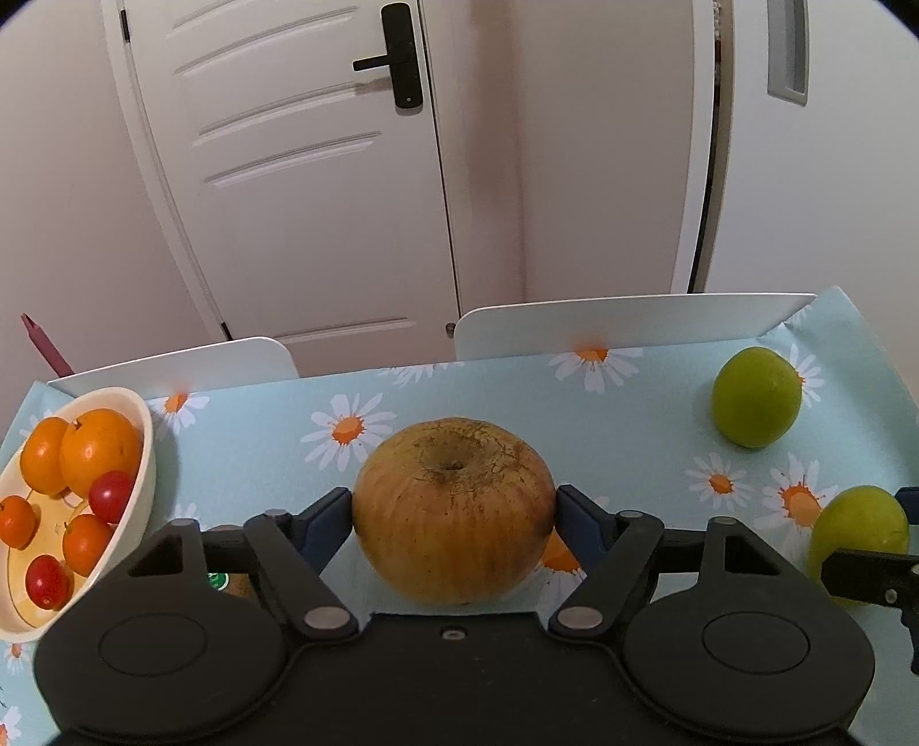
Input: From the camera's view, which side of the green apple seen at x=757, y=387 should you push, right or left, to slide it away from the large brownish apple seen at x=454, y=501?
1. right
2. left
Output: 2
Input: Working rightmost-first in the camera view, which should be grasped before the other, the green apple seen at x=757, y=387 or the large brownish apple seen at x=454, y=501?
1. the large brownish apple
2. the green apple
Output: 2
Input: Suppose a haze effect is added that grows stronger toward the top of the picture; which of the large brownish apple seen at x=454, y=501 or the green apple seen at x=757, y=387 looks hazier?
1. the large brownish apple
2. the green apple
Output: 2
